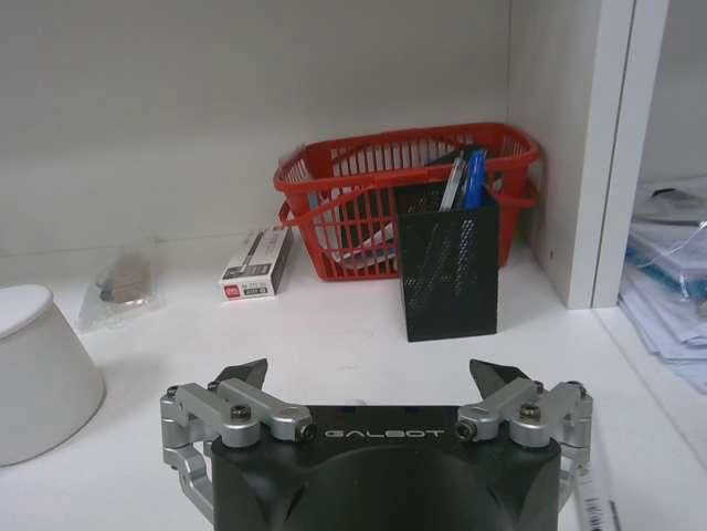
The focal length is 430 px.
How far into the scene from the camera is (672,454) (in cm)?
23.4

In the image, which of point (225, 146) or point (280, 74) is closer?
point (280, 74)

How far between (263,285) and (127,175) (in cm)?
30.3

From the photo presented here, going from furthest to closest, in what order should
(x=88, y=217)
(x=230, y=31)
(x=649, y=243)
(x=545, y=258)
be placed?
1. (x=88, y=217)
2. (x=230, y=31)
3. (x=545, y=258)
4. (x=649, y=243)

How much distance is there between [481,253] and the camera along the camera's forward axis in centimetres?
31.5

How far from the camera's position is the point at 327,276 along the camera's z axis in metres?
0.453

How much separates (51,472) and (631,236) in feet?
1.567

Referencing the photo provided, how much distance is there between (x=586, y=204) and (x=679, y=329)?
108 mm

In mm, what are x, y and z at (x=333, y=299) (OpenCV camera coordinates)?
(-16, 30, 429)

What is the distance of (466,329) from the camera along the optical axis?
13.56 inches

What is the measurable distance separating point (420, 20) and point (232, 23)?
0.214 m

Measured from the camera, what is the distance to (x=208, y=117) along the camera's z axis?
0.547m

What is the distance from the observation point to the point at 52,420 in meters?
0.298

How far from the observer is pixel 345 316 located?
39.8cm

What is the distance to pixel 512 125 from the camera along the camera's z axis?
492mm

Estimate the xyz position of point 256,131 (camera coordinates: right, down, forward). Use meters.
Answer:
(-0.118, -0.175, 0.549)

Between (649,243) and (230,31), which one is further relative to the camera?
(230,31)
